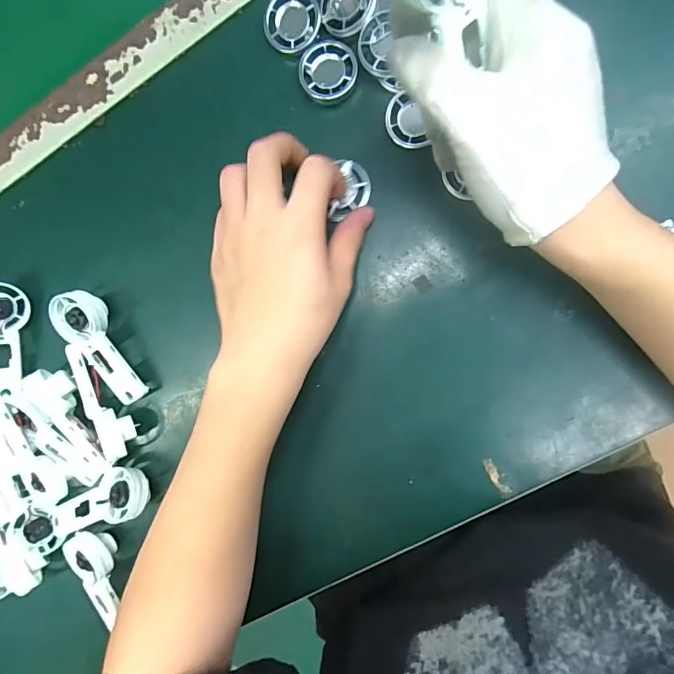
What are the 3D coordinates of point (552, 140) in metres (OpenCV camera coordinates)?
(0.095, -0.087, 0.196)

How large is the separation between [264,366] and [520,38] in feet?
0.652

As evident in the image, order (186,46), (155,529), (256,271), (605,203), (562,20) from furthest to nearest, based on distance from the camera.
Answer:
(186,46), (155,529), (256,271), (605,203), (562,20)

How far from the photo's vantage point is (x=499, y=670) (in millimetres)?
298

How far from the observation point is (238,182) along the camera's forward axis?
270mm

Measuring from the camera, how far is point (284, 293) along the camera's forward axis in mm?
256

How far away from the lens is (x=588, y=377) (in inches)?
11.68

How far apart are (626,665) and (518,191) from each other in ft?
0.932

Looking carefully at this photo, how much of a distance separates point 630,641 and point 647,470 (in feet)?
0.704

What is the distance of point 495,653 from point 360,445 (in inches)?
6.67

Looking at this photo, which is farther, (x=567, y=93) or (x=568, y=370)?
(x=568, y=370)

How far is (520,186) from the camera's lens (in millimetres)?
198

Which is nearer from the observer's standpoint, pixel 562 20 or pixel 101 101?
pixel 562 20

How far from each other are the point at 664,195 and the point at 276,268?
0.279 meters

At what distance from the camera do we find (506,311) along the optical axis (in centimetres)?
30.5

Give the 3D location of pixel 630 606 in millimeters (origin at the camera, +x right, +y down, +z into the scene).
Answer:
(189, 173, 286)

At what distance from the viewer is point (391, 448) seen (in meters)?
0.320

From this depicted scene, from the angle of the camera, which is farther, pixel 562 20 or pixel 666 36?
pixel 666 36

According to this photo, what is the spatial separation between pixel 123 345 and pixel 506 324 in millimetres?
288

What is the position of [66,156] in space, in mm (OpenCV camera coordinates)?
(-213, -143, 350)

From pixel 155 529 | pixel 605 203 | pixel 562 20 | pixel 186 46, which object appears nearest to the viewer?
pixel 562 20

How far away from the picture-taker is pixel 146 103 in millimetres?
336

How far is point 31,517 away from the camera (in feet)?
1.170
